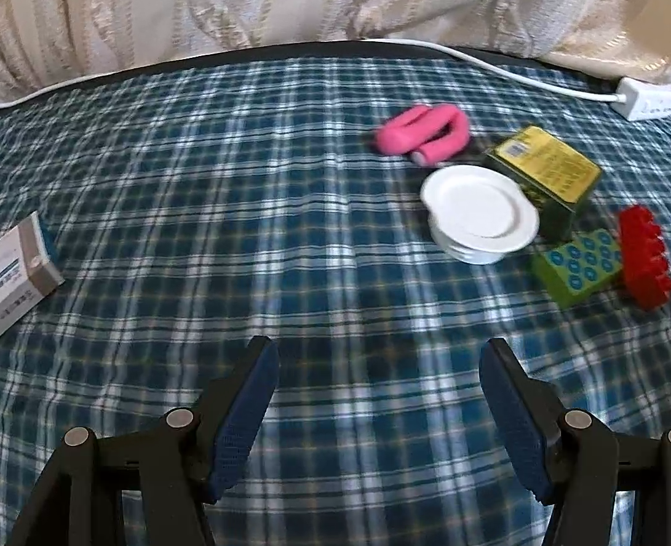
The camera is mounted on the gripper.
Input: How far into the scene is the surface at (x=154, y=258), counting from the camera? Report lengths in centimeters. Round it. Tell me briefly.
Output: The distance from the camera to the surface at (x=154, y=258) is 20 centimeters.
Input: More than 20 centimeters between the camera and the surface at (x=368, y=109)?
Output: Yes.
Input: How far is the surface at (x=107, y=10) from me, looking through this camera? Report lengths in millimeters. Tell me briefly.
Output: The estimated depth of the surface at (x=107, y=10) from the camera is 292 millimeters.
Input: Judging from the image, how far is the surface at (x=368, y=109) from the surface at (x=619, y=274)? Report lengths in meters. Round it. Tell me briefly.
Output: Measured in 3D, the distance from the surface at (x=368, y=109) to the surface at (x=619, y=274) is 0.22 meters.
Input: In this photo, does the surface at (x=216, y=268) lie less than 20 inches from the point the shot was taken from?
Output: Yes.
